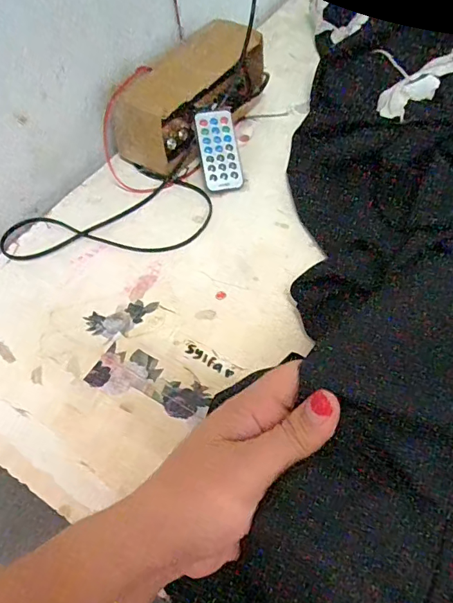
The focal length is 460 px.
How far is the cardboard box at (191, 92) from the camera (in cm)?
50.3
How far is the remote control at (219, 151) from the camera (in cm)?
47.9
